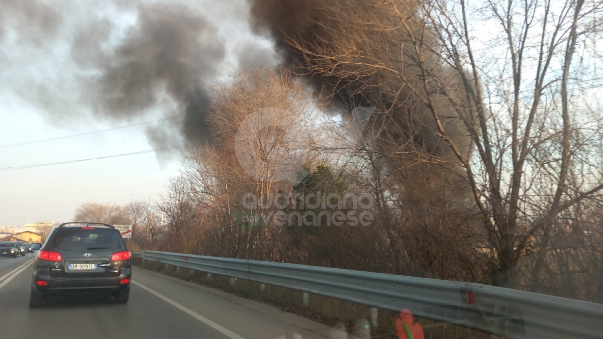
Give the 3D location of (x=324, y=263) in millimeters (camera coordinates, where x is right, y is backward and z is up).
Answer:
(463, -8953, -1915)

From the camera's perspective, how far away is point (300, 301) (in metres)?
7.72

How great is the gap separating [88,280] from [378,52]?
6313 millimetres

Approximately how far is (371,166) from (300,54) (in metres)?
4.29

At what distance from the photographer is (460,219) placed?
21.8 ft

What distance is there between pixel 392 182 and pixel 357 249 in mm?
1399

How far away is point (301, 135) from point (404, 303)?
936 cm

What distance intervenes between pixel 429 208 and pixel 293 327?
9.01 ft

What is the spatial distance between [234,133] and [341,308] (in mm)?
13306

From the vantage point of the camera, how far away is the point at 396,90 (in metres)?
7.98

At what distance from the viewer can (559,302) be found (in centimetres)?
339

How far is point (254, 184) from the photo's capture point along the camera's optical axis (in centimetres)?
1700

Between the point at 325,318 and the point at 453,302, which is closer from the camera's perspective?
the point at 453,302

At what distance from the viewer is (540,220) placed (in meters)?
5.66

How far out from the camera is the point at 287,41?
9.58 meters

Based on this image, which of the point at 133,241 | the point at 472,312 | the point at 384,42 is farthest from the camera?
the point at 133,241

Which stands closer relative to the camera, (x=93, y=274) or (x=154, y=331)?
(x=154, y=331)

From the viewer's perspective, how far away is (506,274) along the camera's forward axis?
5.88m

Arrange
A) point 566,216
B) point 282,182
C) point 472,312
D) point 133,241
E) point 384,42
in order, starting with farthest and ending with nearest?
1. point 133,241
2. point 282,182
3. point 384,42
4. point 566,216
5. point 472,312

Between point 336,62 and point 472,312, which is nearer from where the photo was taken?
point 472,312

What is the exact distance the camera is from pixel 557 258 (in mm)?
5320

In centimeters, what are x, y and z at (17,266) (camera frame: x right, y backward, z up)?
(-1283, -1995, -440)

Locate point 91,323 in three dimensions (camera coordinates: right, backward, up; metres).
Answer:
(-3.02, -6.36, -2.22)
